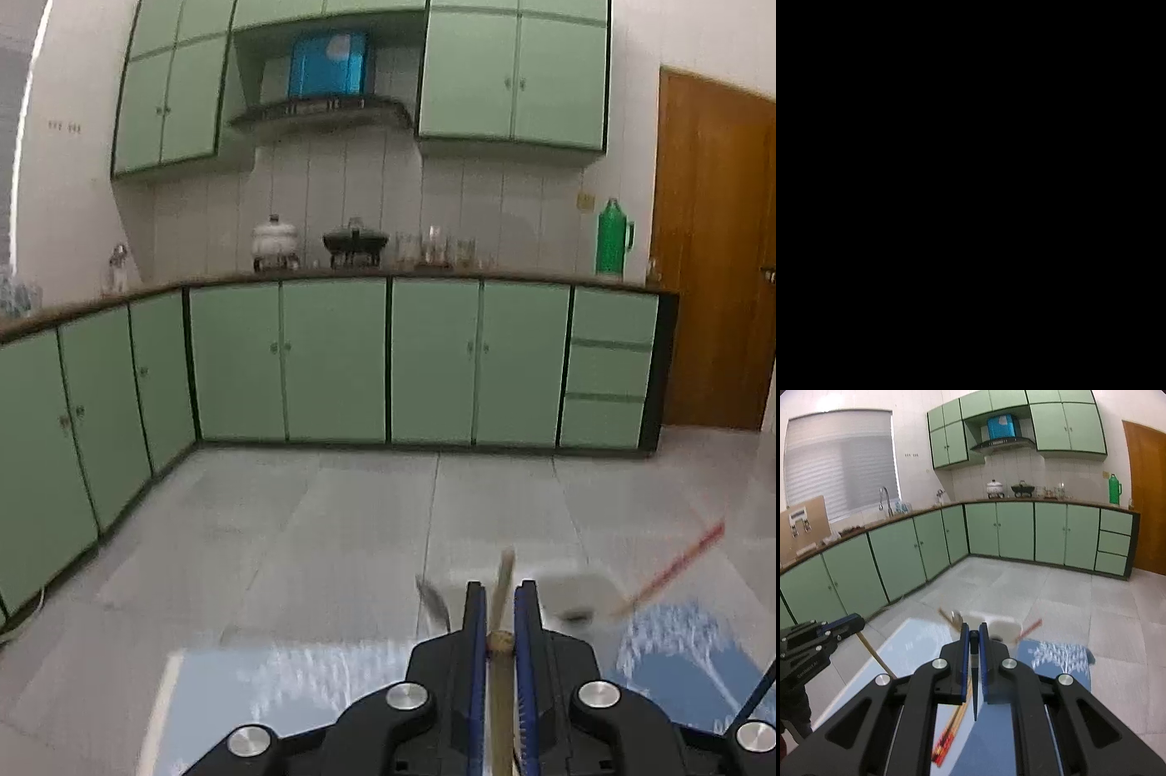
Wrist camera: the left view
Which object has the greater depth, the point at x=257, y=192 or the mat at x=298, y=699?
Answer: The point at x=257, y=192 sits farther back.
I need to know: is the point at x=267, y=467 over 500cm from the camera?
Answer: no
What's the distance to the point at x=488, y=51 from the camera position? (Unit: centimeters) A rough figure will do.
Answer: Approximately 180cm.
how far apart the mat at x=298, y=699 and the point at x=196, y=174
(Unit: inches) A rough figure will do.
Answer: About 106in, straight-line.
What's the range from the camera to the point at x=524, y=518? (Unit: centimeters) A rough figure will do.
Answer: That's 164cm.
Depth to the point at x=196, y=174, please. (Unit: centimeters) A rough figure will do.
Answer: Looks like 245cm.
